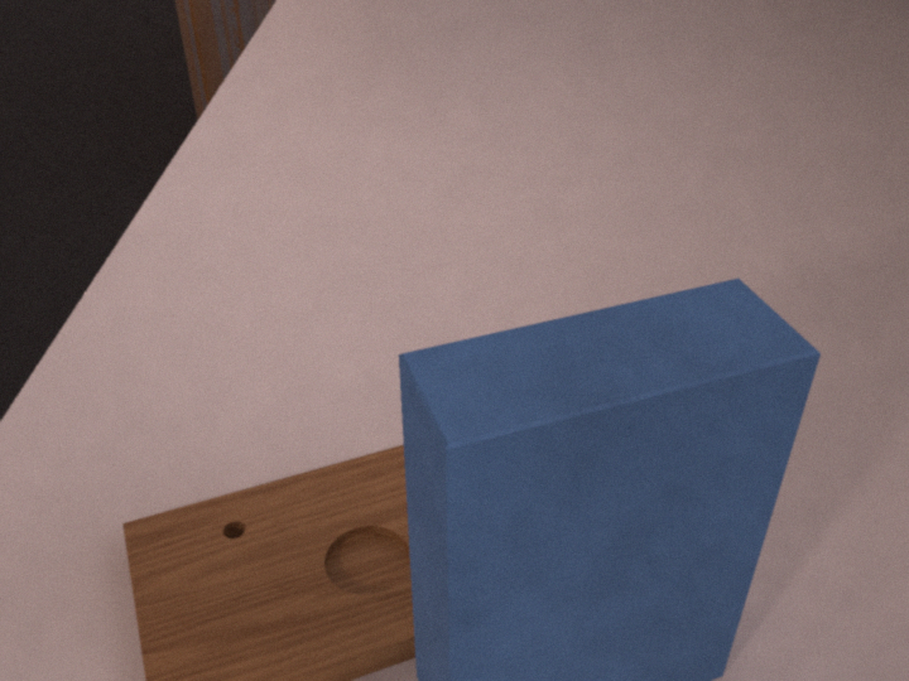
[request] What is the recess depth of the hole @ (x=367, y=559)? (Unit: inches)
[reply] Approximately 0.2 inches.
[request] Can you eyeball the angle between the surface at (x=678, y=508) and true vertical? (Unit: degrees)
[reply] Approximately 0°.
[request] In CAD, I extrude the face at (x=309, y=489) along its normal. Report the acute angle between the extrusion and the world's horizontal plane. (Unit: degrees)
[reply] Approximately 90°.
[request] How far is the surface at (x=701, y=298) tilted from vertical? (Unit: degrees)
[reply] Approximately 90°.
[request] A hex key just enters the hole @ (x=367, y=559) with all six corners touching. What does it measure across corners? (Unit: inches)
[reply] Approximately 1.2 inches.
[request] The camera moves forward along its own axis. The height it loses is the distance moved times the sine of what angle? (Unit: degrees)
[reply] Approximately 38°.
